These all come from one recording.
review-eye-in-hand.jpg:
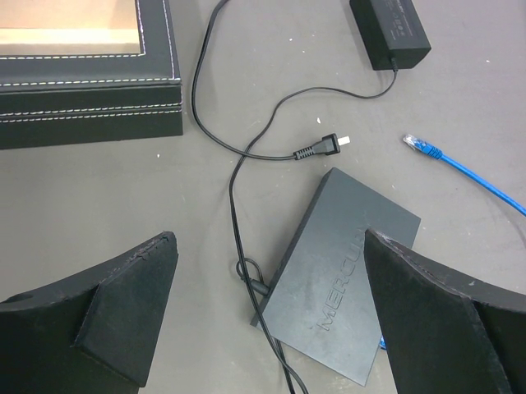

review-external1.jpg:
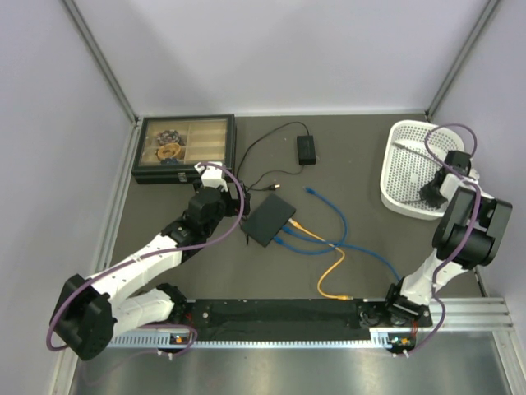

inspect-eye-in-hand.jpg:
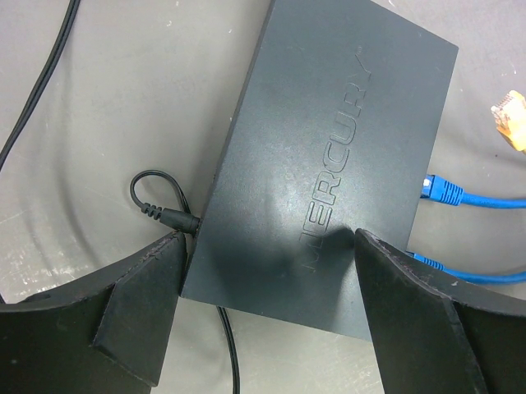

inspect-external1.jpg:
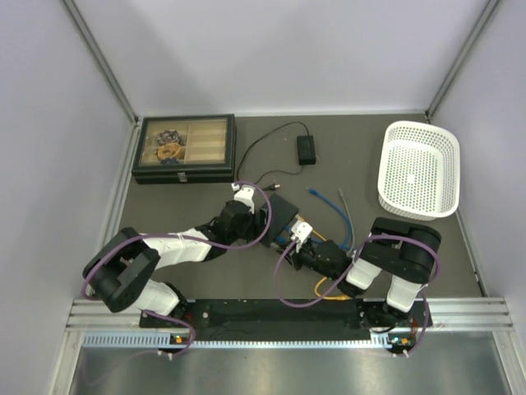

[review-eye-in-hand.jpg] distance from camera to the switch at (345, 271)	10.7 in
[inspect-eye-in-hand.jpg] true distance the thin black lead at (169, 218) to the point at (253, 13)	4.5 in
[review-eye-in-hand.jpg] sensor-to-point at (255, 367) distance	10.2 in
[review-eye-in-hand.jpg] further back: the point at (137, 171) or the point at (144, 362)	the point at (137, 171)
